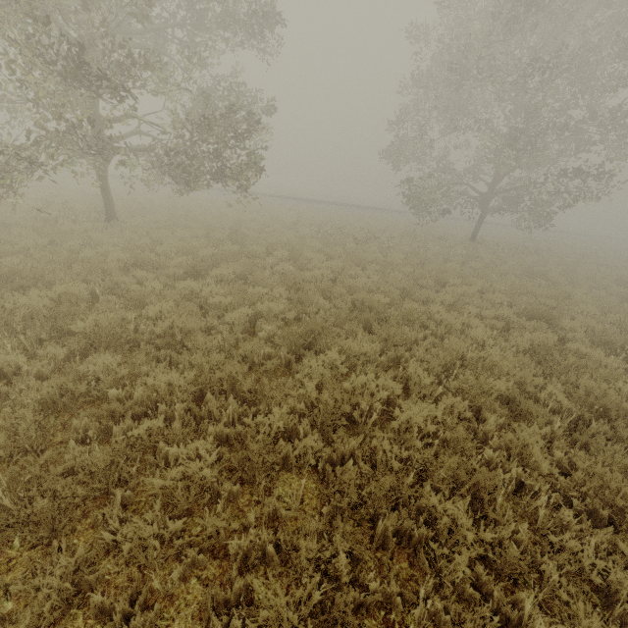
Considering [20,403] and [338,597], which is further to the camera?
[20,403]

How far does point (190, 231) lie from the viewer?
43.7 feet

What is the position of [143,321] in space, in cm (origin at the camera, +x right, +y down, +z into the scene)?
(-340, 15, 627)

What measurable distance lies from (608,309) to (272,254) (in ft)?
40.6

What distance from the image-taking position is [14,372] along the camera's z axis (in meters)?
4.55

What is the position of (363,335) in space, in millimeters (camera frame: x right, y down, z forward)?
(1061, 452, 6723)

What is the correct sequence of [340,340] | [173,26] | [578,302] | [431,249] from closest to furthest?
1. [340,340]
2. [578,302]
3. [173,26]
4. [431,249]

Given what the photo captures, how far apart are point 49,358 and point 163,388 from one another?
256cm

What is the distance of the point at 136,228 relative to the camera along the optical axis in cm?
1252

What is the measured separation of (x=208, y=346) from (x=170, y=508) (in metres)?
2.79

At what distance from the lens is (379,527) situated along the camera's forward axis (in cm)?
316

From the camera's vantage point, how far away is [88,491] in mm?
2996

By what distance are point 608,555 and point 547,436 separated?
68.3 inches

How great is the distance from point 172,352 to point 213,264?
534 cm

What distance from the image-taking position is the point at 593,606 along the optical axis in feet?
9.91

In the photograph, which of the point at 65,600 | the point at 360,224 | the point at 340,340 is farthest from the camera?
the point at 360,224

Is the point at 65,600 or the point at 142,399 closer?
the point at 65,600

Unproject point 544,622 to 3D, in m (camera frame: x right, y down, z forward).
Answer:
(1.89, 2.54, 2.58)

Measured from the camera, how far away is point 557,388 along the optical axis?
6047 mm

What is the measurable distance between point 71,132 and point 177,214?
6.53 metres

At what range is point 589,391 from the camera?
5.94 meters

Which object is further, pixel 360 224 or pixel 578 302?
pixel 360 224

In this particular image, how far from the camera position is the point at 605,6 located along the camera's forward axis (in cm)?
1485
